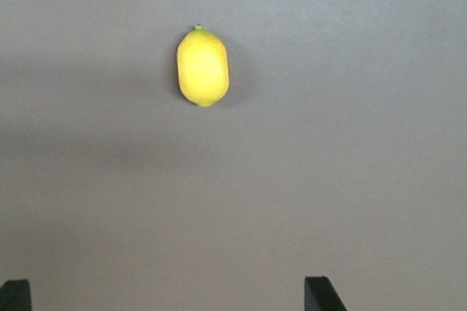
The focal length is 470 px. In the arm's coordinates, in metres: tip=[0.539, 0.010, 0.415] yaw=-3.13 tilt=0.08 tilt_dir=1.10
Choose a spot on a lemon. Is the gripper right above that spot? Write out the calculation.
Lemon: pixel (203, 64)
Spot straight below the gripper: (198, 106)
Error right in the picture ≈ 0.006 m
Error up in the picture ≈ 0.050 m
Picture right, in the arm's axes = (cos(yaw), sin(yaw)) = (cos(-3.13), sin(-3.13)) = (-1.000, -0.012)
Picture up, in the arm's axes = (-sin(yaw), cos(yaw)) = (0.012, -1.000)
Move = error right × picture right + error up × picture up = 0.006 × (-1.000, -0.012) + 0.050 × (0.012, -1.000) = (-0.005, -0.050) m
Target = tip + move = (0.539, 0.010) + (-0.005, -0.050) = (0.534, -0.040) m
Distance to move = √((-0.005)² + (-0.050)²) = 0.050 m
Lined up (within 0.02 m)? 0.050 ≥ 0.02, so no
